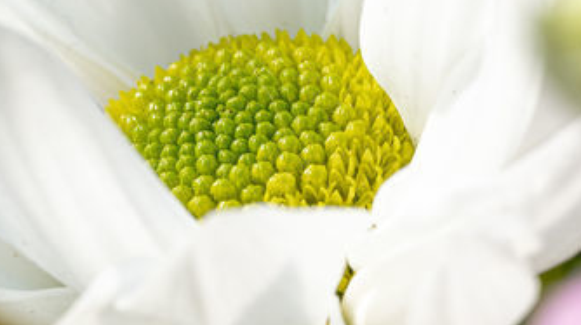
What's the biggest dimension of the yellow pollen disc located at [265, 124] in cm?
1.8 cm
